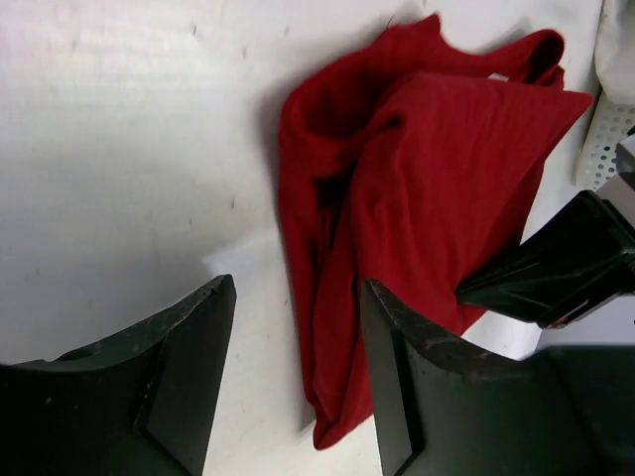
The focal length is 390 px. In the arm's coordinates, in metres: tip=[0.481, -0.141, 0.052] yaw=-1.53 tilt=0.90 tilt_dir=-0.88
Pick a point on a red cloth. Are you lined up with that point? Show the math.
Red cloth: pixel (413, 154)
Spot straight below the gripper: (248, 261)
Gap right in the image ≈ 0.059 m
Gap up in the image ≈ 0.045 m
Image right, in the arm's axes = (cos(yaw), sin(yaw)) = (cos(-1.53), sin(-1.53)) = (0.041, -0.999)
Image up, in the arm's axes = (-sin(yaw), cos(yaw)) = (0.999, 0.041)
Move = gap right · image right + gap up · image up = 0.059 · (0.041, -0.999) + 0.045 · (0.999, 0.041) = (0.047, -0.057) m
Goal = tip + move = (0.481, -0.141) + (0.047, -0.057) = (0.528, -0.198) m
Length of the move = √(0.047² + (-0.057)²) = 0.074 m
Lined up (within 0.02 m)? 0.074 ≥ 0.02, so no
